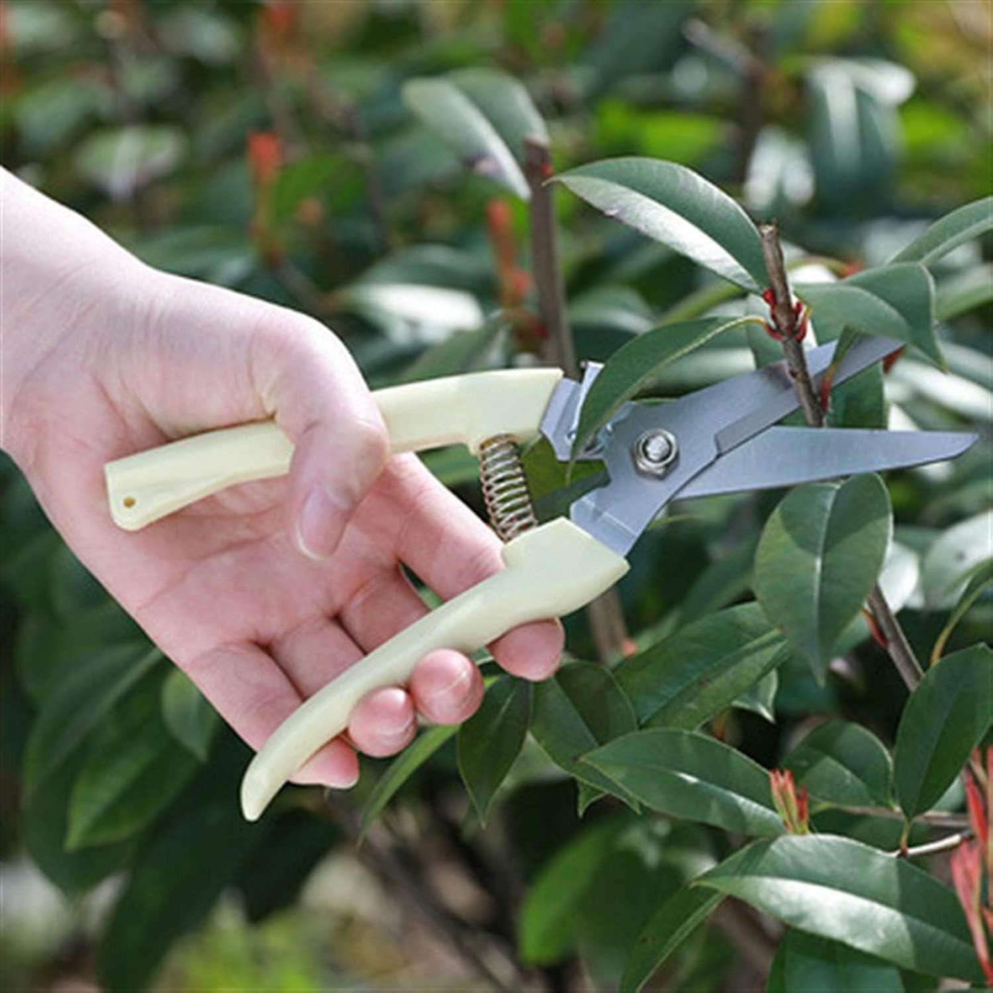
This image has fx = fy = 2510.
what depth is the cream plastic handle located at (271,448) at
Its depth is about 564 millimeters.
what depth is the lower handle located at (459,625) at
Its depth is about 537 millimeters.
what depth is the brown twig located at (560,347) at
Its depth is about 671 millimeters.
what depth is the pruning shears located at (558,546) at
Its depth is about 542 millimeters.
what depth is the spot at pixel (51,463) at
Its depth is about 606 millimeters.
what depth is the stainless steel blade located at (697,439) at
Its depth is about 552 millimeters.
